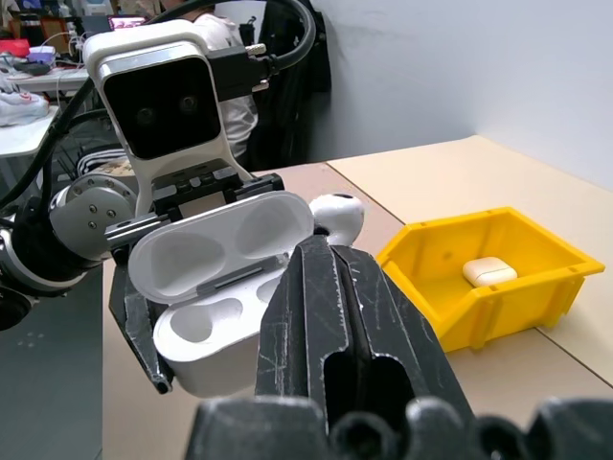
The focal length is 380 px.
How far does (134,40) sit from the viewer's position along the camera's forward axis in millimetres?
135

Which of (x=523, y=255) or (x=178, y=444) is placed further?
(x=523, y=255)

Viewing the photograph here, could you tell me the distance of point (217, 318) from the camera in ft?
0.372

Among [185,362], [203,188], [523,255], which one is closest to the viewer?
[185,362]

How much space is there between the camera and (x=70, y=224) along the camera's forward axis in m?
0.238

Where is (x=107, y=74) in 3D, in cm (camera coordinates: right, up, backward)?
(-6.5, 5.2, -12.6)

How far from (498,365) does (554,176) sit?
50.6cm

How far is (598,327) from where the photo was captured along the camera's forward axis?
0.356m

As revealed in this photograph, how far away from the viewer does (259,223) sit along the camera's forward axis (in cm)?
13.2

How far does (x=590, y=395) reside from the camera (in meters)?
0.296

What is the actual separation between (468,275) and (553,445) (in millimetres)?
399

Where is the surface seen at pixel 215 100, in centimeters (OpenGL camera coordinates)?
(-3.4, 5.1, -14.9)

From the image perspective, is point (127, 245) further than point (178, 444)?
No

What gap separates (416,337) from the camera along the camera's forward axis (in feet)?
0.207

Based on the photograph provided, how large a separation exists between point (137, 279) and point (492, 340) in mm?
327

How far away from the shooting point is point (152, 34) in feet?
0.449

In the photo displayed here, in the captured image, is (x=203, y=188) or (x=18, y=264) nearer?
(x=203, y=188)

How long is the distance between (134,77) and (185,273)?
0.071m

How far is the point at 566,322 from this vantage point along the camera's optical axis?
0.359 meters

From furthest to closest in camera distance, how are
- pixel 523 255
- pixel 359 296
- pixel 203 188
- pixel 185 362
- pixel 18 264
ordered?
pixel 523 255 → pixel 18 264 → pixel 203 188 → pixel 185 362 → pixel 359 296

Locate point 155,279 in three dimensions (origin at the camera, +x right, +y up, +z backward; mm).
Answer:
(-45, -16, -116)

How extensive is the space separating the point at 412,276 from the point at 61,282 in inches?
12.64

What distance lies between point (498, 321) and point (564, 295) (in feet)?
0.218
